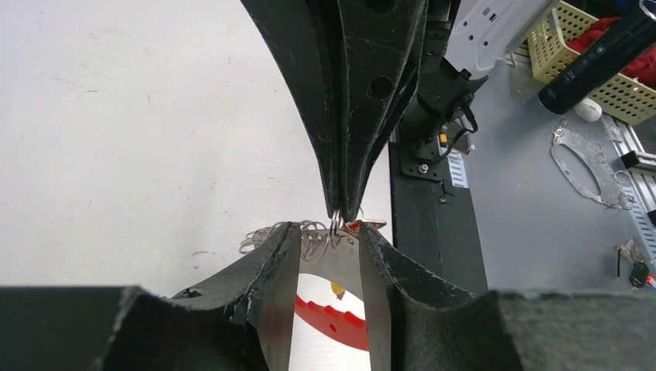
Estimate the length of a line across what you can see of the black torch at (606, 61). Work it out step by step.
True size: about 6.8 cm
Endpoints: (592, 44), (616, 73)
Size in the image = sqrt((616 - 592)^2 + (73 - 44)^2) = 38 px
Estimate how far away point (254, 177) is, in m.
0.437
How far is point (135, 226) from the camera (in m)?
0.370
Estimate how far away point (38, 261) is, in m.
0.330
